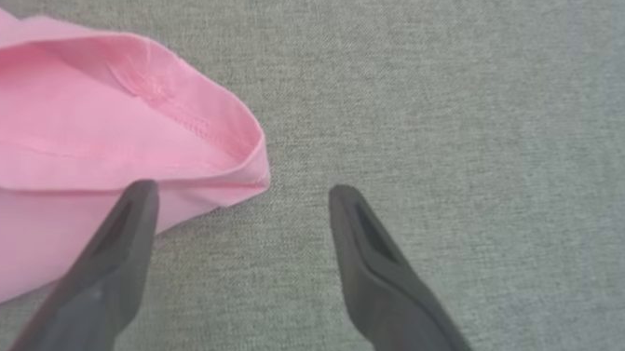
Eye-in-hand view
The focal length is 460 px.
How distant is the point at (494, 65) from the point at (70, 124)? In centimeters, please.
15.3 centimeters

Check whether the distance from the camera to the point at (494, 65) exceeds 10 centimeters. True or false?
True

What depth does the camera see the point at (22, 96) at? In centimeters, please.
12.6 centimeters

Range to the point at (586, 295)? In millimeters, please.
166 millimeters

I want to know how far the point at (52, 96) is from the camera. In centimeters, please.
12.9 centimeters

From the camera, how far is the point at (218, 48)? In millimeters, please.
156 millimeters

